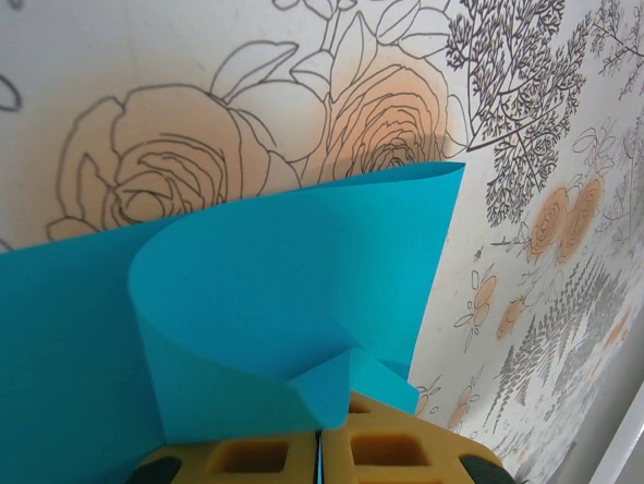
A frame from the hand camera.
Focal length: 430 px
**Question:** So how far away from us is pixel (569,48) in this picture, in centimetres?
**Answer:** 11.7 cm

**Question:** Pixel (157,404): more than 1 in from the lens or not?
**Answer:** yes

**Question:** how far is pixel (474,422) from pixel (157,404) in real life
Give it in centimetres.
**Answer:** 16.7 cm

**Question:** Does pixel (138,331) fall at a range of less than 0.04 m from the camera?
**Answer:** no

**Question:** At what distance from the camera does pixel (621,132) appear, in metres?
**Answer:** 0.182 m

